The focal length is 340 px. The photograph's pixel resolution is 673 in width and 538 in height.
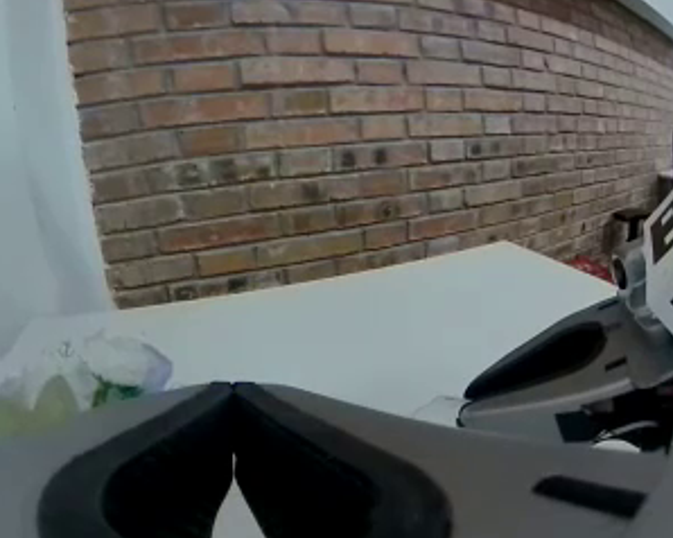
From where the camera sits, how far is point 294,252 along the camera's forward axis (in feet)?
2.340

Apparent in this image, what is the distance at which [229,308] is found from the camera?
42.7cm

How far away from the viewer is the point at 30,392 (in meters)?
0.118

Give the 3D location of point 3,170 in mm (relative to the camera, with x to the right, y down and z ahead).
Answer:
(-386, -108, 265)

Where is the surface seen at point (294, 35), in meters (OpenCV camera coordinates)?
(-0.056, -0.440, 0.556)

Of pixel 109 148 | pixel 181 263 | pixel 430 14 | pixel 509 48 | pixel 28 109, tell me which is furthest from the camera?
pixel 509 48

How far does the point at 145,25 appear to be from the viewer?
0.428 metres

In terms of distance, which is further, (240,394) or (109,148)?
(109,148)

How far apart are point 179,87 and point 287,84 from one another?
0.676ft

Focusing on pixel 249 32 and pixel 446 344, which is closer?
pixel 446 344

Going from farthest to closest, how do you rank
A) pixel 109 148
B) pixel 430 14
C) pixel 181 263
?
1. pixel 430 14
2. pixel 181 263
3. pixel 109 148

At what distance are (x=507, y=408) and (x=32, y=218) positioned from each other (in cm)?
49.2

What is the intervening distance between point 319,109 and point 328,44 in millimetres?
134

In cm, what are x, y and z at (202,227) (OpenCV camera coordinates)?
(-25.0, -7.7, 60.4)

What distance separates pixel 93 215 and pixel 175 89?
10.99 inches

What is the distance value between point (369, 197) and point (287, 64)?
0.328 m

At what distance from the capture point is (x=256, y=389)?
0.339ft

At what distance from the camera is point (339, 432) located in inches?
3.23

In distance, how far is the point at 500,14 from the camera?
0.766m

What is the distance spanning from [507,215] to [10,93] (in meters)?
1.141

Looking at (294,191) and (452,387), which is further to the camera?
(294,191)

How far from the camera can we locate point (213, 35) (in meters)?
0.489

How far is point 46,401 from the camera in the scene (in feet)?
0.395
